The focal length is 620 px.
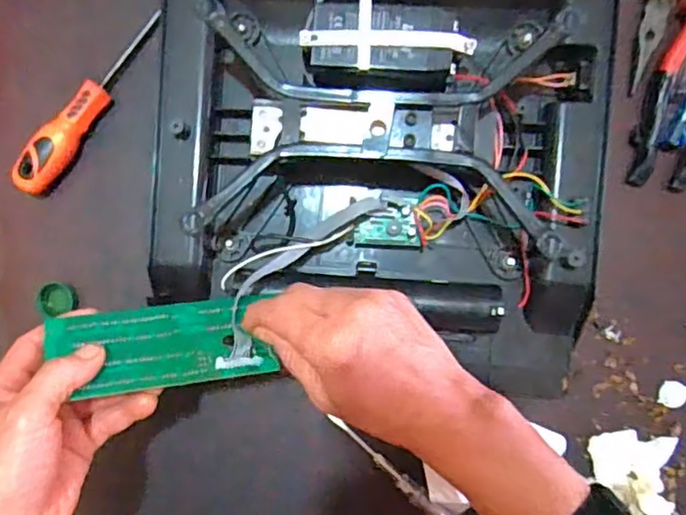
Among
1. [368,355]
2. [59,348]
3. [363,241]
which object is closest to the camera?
[368,355]

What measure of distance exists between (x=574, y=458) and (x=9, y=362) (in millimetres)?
426

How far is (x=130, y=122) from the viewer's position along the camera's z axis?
51.6 centimetres

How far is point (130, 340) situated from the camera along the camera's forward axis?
38.9 cm

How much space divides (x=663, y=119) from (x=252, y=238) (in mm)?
335

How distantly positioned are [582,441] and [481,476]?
21.4 centimetres

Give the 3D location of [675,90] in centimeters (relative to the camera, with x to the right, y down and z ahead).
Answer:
(25.4, -12.6, 50.0)

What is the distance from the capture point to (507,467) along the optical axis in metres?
0.330

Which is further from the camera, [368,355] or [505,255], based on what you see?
[505,255]

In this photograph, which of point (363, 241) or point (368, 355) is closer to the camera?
point (368, 355)

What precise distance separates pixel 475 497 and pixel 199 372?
0.593 ft

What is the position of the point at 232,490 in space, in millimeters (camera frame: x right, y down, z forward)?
(-95, 200, 516)

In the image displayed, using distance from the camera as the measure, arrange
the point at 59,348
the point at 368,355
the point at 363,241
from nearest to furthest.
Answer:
1. the point at 368,355
2. the point at 59,348
3. the point at 363,241

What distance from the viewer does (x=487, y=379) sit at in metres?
0.497

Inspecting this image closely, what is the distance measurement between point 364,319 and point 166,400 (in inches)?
9.77

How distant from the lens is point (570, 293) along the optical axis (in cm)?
47.5

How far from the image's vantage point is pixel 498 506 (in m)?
0.329

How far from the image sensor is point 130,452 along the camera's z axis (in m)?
0.511

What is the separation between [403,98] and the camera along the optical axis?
0.431m

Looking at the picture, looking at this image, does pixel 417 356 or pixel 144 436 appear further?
pixel 144 436

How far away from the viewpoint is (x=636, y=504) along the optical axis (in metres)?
0.488

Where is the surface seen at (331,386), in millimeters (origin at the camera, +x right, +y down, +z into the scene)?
(-7, 74, 346)

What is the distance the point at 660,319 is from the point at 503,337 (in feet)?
0.426
